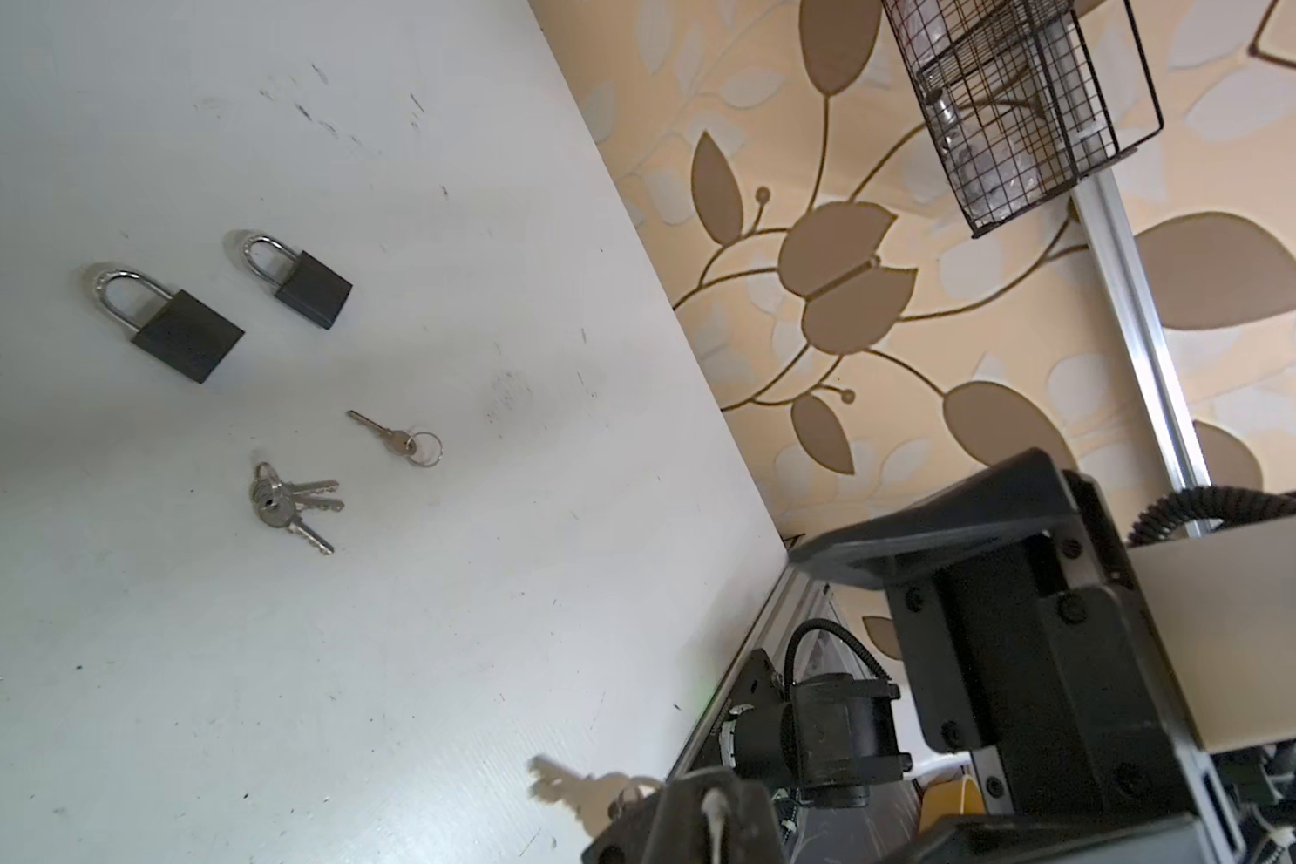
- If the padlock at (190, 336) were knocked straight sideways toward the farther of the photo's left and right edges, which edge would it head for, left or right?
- Right.
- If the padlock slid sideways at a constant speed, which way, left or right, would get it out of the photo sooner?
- Left.
